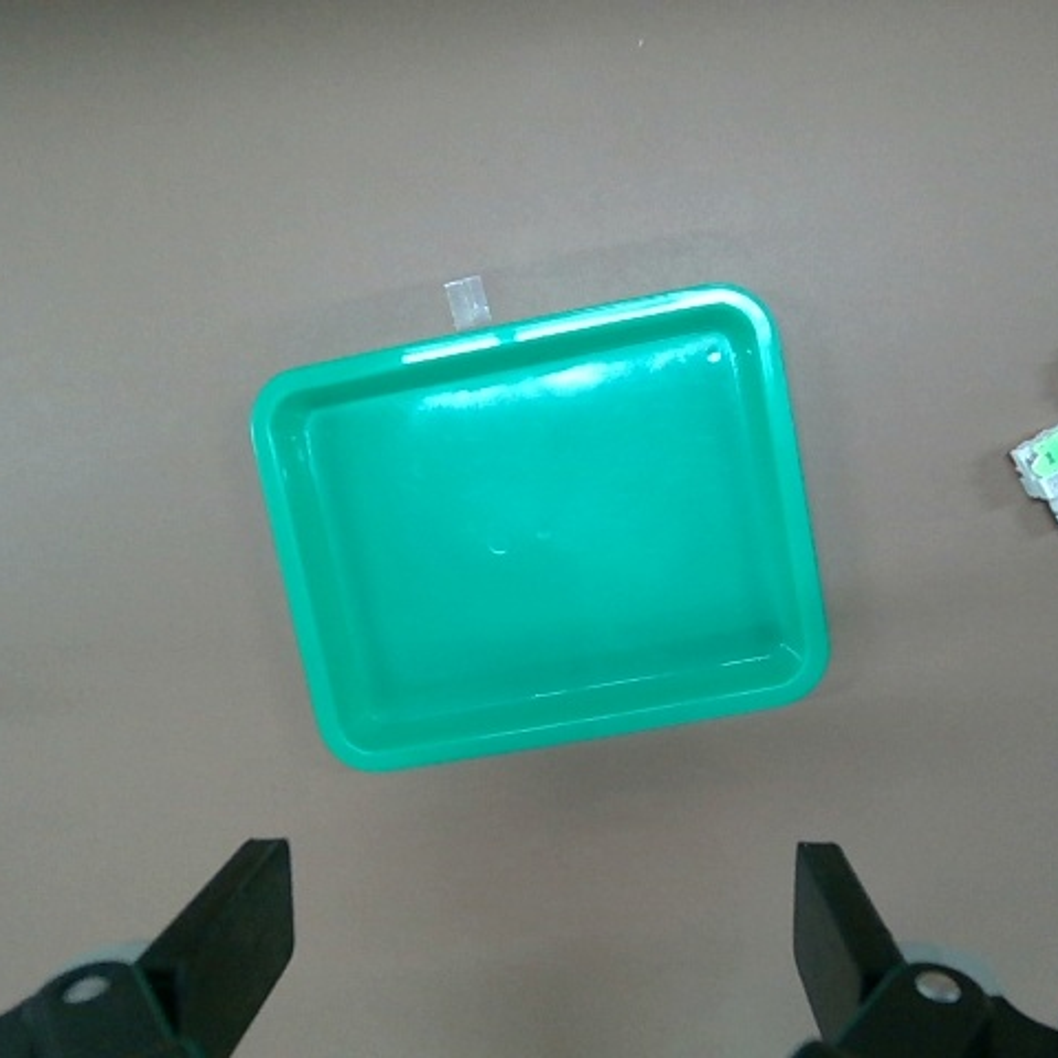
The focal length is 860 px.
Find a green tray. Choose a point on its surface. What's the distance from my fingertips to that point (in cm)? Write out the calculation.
Where the fingertips would meet: pixel (546, 861), depth ≈ 16.4 cm
Green tray: pixel (541, 519), depth ≈ 56.2 cm
Forward = object depth - fingertip depth = 56.2 - 16.4 = 39.8 cm
Right of the fingertips ≈ -2.8 cm
Down from the fingertips ≈ -7.5 cm
Total distance = √(forward² + right² + down²) = √(39.8² + (-2.8)² + (-7.5)²) = 40.6 cm
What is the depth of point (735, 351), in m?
0.538
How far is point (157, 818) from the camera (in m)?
0.610
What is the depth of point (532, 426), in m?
0.553
